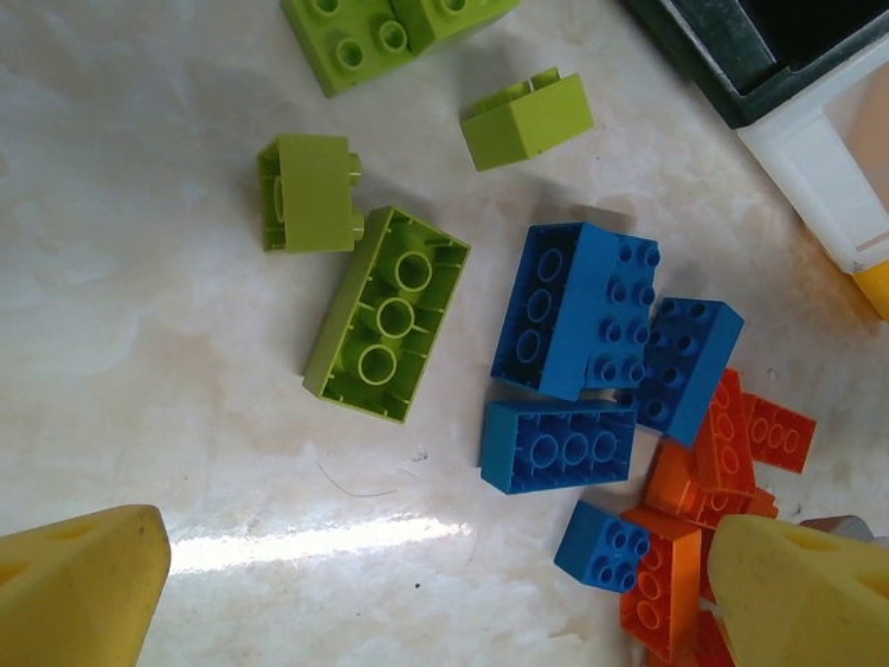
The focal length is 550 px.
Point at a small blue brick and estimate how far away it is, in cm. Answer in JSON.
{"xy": [603, 548], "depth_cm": 23.9}
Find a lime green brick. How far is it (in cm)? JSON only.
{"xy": [310, 173], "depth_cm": 14.7}
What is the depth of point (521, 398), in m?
0.231
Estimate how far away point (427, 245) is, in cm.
18.6
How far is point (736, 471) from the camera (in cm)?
26.0
